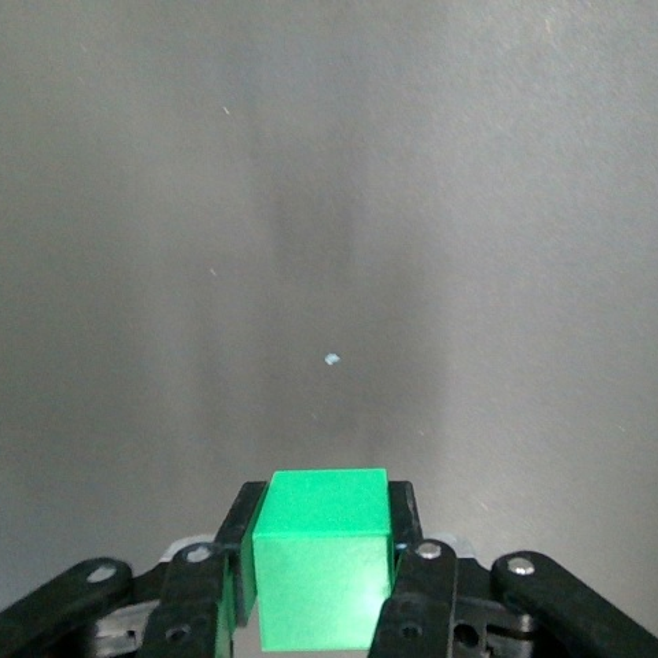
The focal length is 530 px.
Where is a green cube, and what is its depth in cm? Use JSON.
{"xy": [322, 555], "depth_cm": 12.4}
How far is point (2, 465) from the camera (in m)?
0.296
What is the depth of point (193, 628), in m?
0.087
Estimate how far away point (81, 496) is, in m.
0.299
